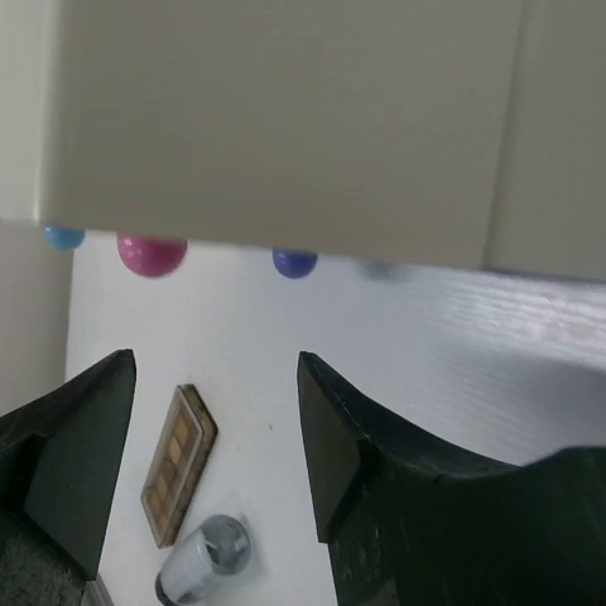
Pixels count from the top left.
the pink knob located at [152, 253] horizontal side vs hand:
left
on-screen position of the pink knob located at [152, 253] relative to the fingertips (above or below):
above
